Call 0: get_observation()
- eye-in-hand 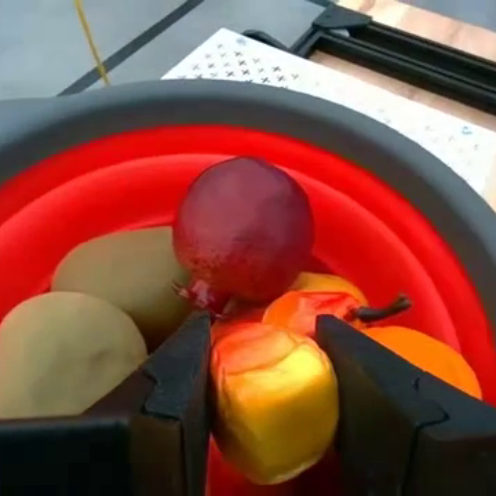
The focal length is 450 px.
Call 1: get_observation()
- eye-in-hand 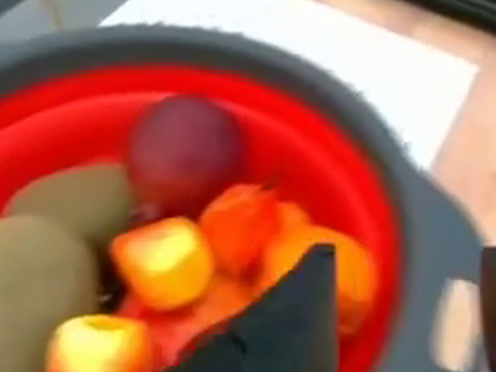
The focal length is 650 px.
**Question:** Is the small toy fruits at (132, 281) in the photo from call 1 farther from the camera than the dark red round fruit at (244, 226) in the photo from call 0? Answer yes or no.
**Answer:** yes

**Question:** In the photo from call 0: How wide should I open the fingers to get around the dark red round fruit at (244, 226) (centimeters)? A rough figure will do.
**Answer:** about 4 centimeters

